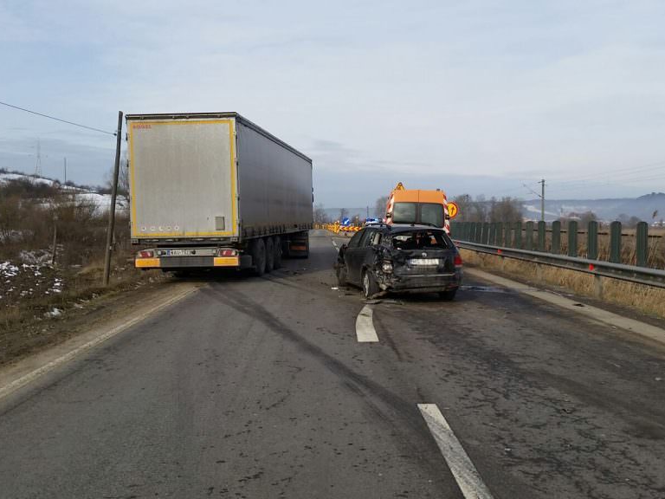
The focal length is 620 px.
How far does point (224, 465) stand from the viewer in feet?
13.7

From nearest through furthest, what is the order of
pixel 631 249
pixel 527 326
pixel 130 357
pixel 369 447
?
pixel 369 447, pixel 130 357, pixel 527 326, pixel 631 249

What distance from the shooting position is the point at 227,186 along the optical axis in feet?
50.3

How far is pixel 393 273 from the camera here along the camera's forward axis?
1166cm

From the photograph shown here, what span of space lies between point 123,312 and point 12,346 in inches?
118

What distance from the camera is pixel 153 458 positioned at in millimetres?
4317

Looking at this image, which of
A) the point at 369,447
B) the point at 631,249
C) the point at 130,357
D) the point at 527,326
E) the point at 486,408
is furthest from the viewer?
the point at 631,249

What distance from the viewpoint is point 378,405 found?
5469 mm

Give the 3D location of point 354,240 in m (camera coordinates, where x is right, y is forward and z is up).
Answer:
(0.50, 14.11, 0.21)

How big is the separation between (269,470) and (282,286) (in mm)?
11767

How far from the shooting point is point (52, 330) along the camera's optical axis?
974 cm

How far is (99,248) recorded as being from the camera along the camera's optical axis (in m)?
40.5

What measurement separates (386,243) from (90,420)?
7703 millimetres

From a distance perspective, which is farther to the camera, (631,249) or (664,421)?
(631,249)

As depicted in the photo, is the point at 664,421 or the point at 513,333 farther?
the point at 513,333

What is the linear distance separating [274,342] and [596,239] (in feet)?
29.0

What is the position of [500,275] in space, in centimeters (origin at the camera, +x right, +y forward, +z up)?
(506, 1864, -77)

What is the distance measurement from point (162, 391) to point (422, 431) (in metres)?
2.66

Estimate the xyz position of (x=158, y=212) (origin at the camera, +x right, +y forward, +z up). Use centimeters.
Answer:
(-426, 1521, 90)

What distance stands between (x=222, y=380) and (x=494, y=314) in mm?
5855

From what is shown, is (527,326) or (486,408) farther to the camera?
(527,326)

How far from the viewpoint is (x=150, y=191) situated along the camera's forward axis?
49.8ft

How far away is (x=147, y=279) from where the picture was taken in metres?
18.6
